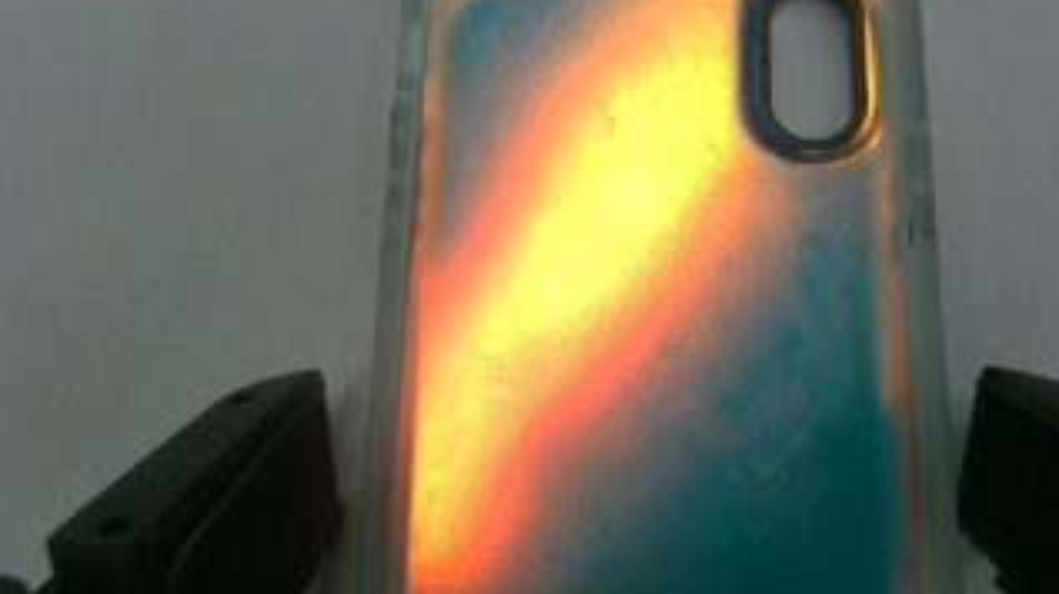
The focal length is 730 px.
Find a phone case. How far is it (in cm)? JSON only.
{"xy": [653, 372], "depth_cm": 10.6}
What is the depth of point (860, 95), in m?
0.115
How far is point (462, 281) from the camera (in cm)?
10.9
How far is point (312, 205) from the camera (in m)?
0.112
